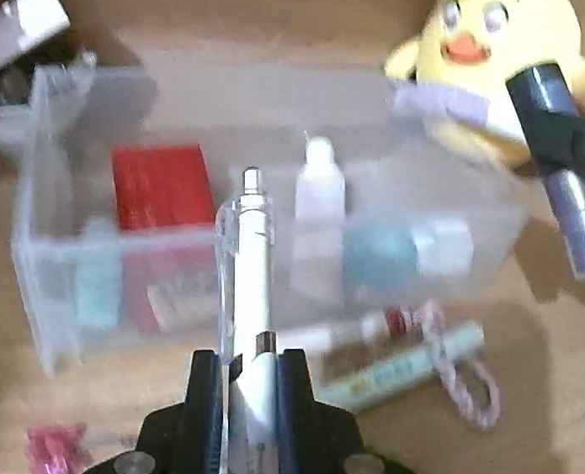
For point <356, 334> and point <158, 102>, which is farther from the camera?
A: point <158, 102>
B: point <356, 334>
A

Is point <274, 55> less than 200 millimetres from the camera?
A: Yes
B: No
B

What's the distance to point <416, 310> from the camera position?
A: 610 millimetres
B: 293 millimetres
C: 1272 millimetres
B

Of point <102, 170> and point <320, 272>, which has the smaller depth?
A: point <320, 272>
B: point <102, 170>
A

From this vantage point, how far off is point <104, 102>?
A: 299 millimetres
B: 201 millimetres
A

